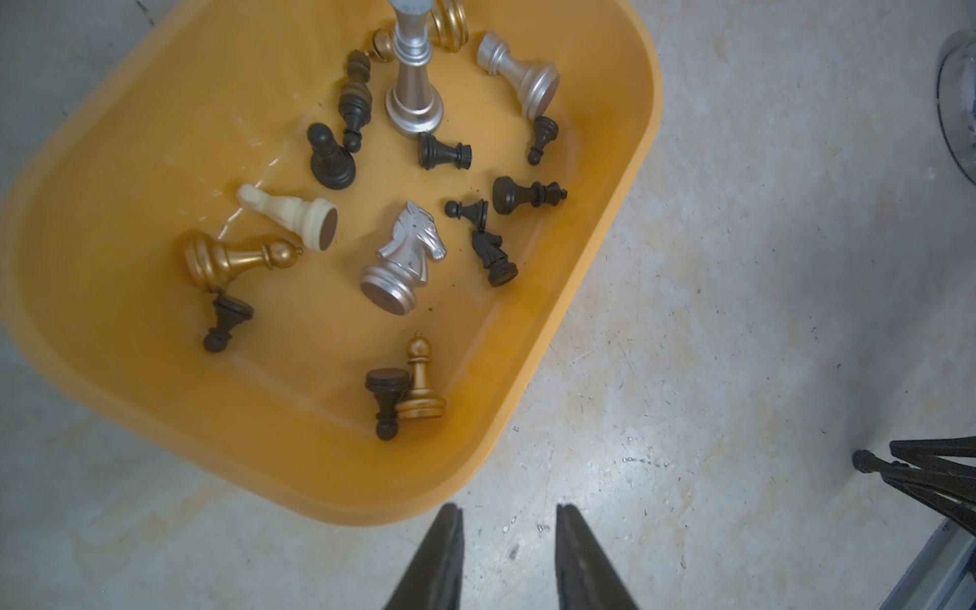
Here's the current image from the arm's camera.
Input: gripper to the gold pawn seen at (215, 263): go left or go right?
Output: left
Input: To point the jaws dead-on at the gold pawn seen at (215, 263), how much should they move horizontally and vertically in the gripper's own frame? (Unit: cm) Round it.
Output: left: 12 cm, then up: 4 cm
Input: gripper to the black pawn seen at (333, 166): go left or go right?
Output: left
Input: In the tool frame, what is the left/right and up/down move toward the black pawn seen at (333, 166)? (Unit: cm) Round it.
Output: left: 8 cm, then up: 7 cm
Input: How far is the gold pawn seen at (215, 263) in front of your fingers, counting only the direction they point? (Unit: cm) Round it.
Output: 8 cm
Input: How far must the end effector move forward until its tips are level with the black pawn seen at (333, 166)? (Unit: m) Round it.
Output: 0.12 m
